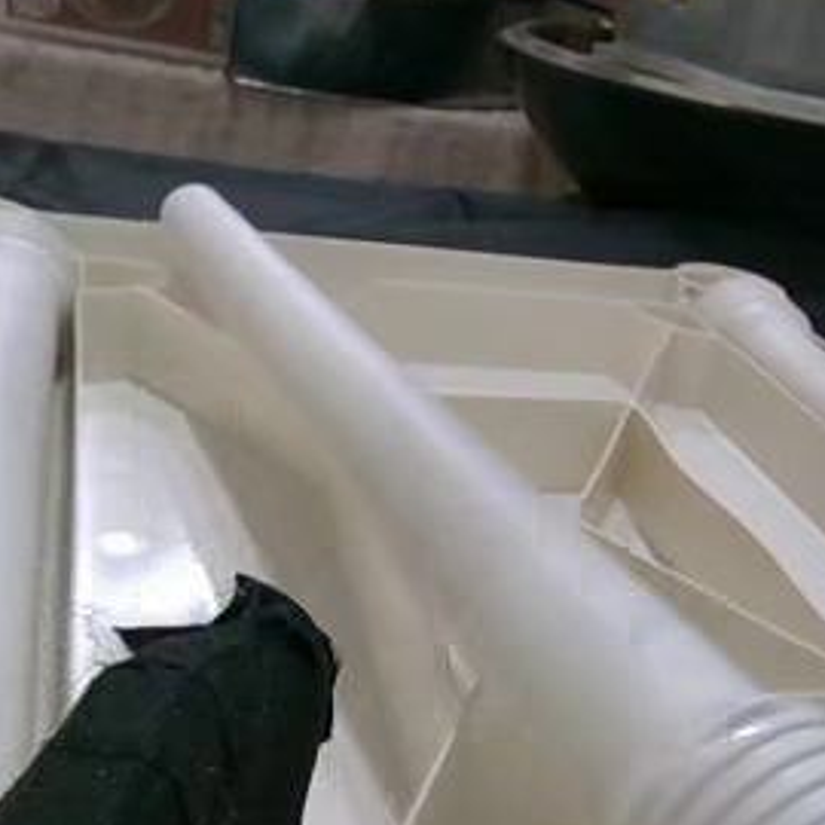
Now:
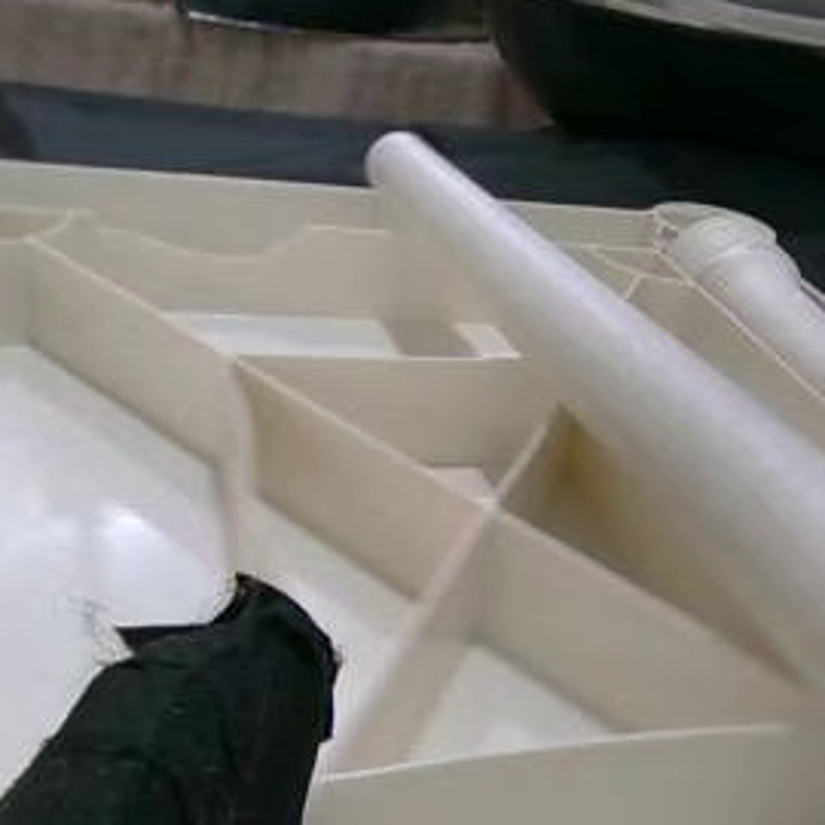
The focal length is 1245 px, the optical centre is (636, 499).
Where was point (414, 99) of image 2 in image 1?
[447, 163]
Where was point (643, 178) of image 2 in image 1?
[666, 242]
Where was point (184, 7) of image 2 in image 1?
[233, 73]
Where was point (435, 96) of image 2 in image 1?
[467, 161]
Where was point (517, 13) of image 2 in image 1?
[548, 87]
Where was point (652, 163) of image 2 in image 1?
[674, 229]
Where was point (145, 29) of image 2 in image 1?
[194, 93]
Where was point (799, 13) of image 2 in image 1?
[814, 94]
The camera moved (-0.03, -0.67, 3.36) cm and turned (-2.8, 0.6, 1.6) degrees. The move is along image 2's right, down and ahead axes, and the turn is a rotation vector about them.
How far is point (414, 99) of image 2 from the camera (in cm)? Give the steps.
In image 1: (447, 163)
Lens distortion: small
Corrected for the turn = (447, 163) rotated by (2.8, -0.6, -1.6) degrees = (420, 102)
Parallax in x = 420 - 414 = 6 px, too small to triangulate
Estimated depth ≈ 104.4 cm
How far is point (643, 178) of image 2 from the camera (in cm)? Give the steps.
In image 1: (666, 242)
Lens distortion: small
Corrected for the turn = (666, 242) rotated by (2.8, -0.6, -1.6) degrees = (645, 177)
Parallax in x = 645 - 643 = 2 px, too small to triangulate
Estimated depth ≈ 70.9 cm
